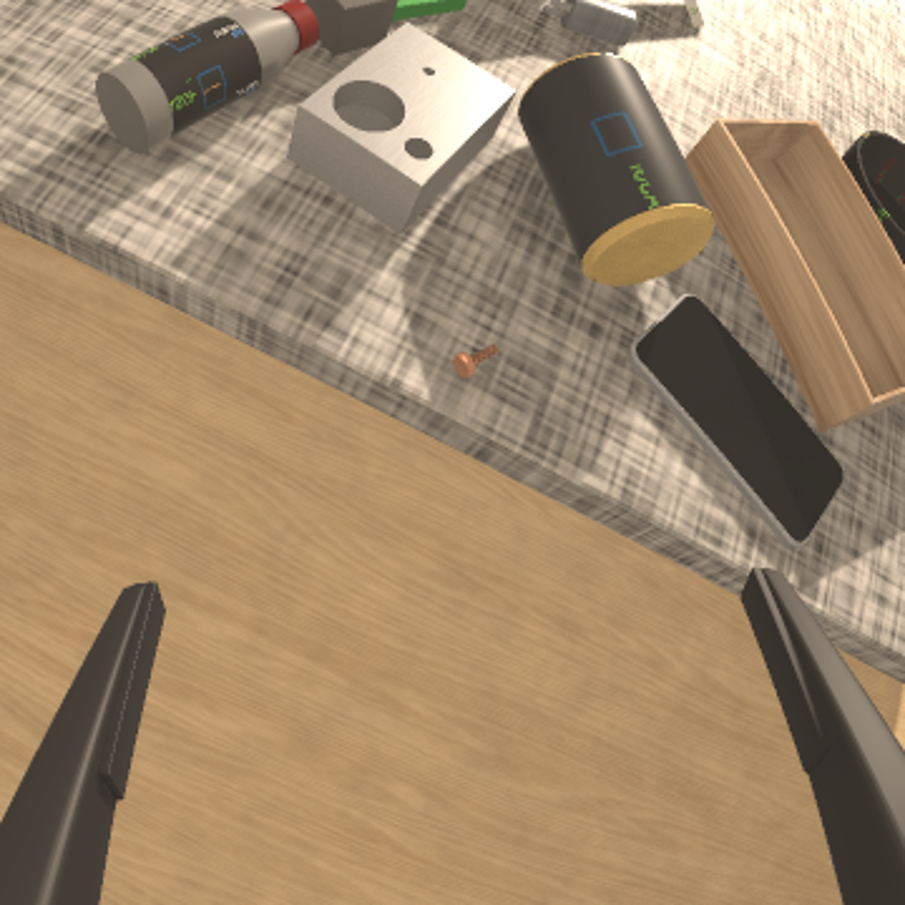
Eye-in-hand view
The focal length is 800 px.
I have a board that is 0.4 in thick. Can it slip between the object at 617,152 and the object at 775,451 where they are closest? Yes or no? yes
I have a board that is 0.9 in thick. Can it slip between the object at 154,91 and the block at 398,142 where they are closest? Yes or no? yes
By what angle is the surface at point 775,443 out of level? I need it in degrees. 0°
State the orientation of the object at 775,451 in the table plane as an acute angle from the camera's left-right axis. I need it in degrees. 45°
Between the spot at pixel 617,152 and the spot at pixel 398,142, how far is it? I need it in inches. 4.2 in
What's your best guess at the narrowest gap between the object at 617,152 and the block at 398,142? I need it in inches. 0.2 in
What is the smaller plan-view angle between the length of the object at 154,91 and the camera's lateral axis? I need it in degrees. 47°
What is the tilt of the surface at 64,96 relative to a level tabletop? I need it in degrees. 0°
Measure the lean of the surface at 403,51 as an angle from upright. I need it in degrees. 90°
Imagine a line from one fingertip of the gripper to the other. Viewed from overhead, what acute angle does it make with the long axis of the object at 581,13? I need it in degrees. 5°
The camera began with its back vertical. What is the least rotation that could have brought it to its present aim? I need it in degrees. 63°
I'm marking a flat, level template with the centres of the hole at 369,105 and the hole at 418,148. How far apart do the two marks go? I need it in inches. 1.4 in
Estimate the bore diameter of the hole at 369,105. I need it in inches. 1.4 in
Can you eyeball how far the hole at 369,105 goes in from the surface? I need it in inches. 0.7 in
